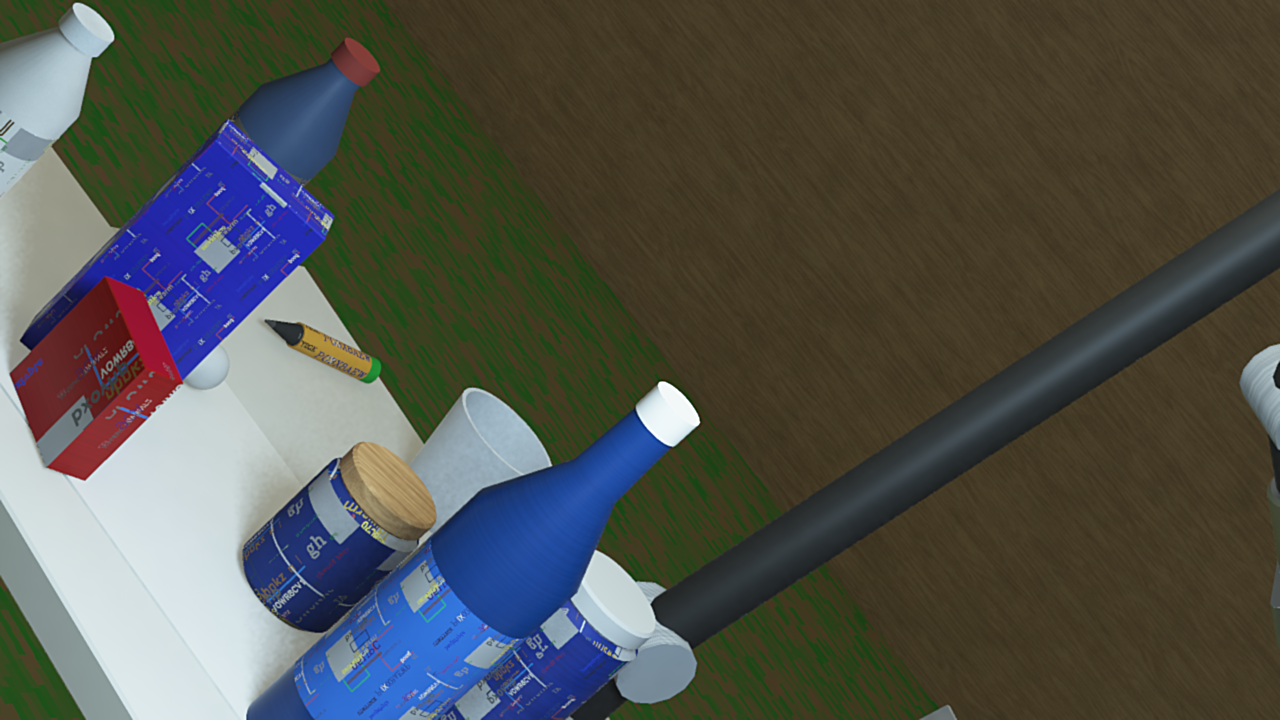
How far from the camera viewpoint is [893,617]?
4.901m

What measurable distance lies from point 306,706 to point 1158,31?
3349 millimetres

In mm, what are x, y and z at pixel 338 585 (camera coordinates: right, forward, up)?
(-175, 1730, -131)

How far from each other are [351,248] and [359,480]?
264.9 cm

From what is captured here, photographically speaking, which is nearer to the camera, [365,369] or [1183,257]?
[1183,257]

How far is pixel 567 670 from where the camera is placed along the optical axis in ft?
5.654

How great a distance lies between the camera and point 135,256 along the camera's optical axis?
1718 mm

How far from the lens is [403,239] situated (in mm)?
4524

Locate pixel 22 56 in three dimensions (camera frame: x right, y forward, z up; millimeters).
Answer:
(-352, 1698, 173)

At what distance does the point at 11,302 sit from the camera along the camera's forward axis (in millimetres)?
1769

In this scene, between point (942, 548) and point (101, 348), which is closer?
point (101, 348)

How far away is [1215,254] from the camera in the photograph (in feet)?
5.824

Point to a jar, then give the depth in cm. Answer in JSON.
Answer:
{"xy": [338, 538], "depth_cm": 171.6}

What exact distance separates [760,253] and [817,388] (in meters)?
0.248

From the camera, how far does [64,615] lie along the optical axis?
1.584 metres

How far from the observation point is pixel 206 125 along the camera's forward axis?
13.945 feet

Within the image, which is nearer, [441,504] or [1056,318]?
[441,504]

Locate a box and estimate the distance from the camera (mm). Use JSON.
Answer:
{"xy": [204, 247], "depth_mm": 1714}

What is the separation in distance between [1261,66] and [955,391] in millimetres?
714
